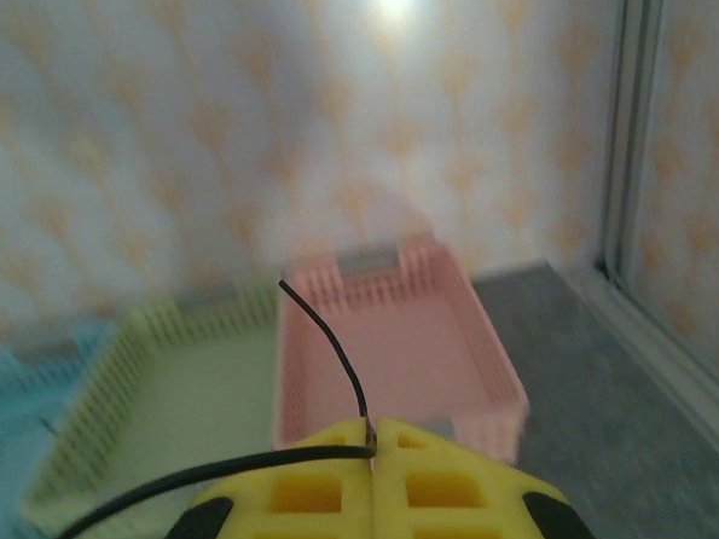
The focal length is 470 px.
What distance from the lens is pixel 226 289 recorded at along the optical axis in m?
0.62

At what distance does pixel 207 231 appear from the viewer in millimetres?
599

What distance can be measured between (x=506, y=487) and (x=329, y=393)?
18.89 inches

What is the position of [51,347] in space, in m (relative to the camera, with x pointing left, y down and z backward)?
(0.385, 0.097, -0.598)

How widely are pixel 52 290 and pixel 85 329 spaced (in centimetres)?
7.9

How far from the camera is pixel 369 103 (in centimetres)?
54.0

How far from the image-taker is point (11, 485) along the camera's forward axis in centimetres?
50.9

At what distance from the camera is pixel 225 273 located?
0.63 metres

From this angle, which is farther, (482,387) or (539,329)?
(539,329)

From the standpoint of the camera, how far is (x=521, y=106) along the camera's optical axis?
560 mm

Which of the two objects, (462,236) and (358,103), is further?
(462,236)

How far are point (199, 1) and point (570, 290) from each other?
1.790 feet

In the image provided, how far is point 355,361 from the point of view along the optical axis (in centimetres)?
56.6

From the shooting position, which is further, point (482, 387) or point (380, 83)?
point (380, 83)

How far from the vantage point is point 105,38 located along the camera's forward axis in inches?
18.90

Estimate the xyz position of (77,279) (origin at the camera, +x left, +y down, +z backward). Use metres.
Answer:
(0.361, 0.013, -0.612)

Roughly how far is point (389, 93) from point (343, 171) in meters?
0.10

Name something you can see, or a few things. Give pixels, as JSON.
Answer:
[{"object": "black cable", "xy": [332, 341]}]
